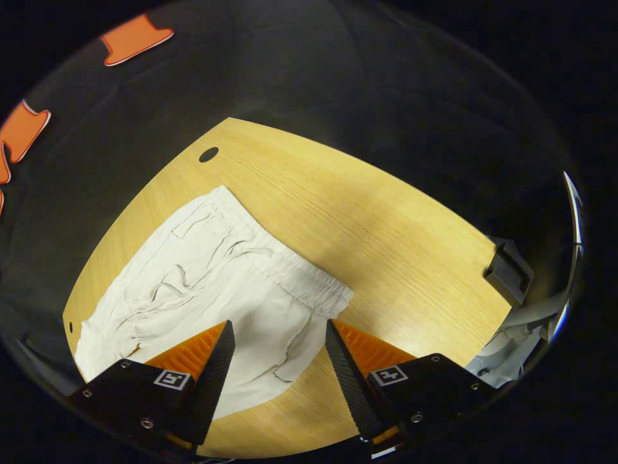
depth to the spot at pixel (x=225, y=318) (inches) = 8
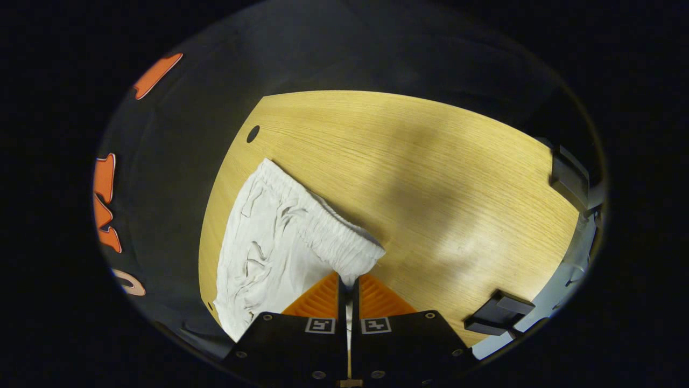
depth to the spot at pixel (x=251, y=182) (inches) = 11
